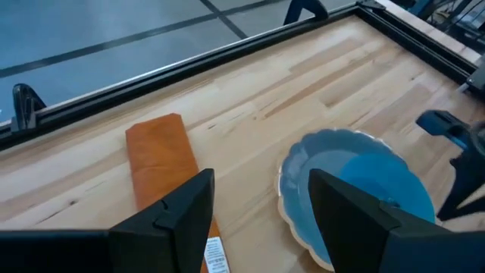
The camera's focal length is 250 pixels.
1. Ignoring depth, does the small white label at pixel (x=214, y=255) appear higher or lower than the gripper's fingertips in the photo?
lower
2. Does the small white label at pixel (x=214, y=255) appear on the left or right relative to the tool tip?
left
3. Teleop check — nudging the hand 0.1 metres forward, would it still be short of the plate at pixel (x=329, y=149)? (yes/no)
yes
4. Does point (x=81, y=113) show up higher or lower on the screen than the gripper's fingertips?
higher
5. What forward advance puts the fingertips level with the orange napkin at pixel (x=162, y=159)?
7.2 inches
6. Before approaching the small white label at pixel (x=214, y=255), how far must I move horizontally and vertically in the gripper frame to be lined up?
left 1.6 inches and down 5.7 inches
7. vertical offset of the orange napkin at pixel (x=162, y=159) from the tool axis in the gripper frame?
down 2.9 inches
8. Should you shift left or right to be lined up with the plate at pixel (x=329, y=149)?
right
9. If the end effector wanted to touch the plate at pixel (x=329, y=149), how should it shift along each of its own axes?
right 4.7 inches, down 3.5 inches and forward 10.0 inches
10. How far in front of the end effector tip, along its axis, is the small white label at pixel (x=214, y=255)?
4.0 inches
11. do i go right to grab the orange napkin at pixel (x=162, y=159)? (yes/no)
no
